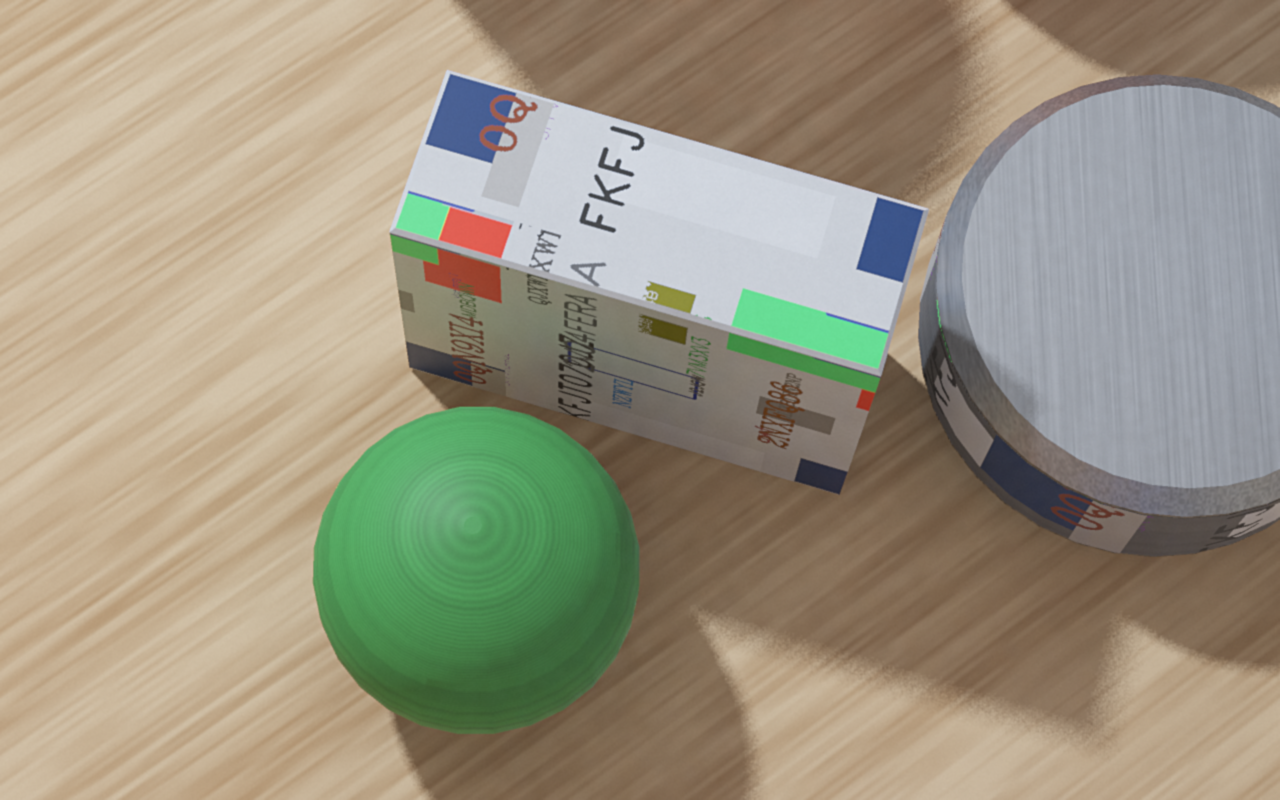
- the surface at (28,418) distance to camera (metres): 0.52
- the box seen at (649,280) z distance from camera (metres): 0.46
- the ball seen at (476,570) depth estimate (metres): 0.46
- the surface at (1240,305) depth (metres): 0.50
- the surface at (370,650) depth (from camera) (metres): 0.47
- measured depth of the surface at (409,145) (metres): 0.54
- Distance (the surface at (413,142), the ball seen at (476,570)) (metres): 0.12
- the surface at (413,142) depth from viewpoint (metres): 0.54
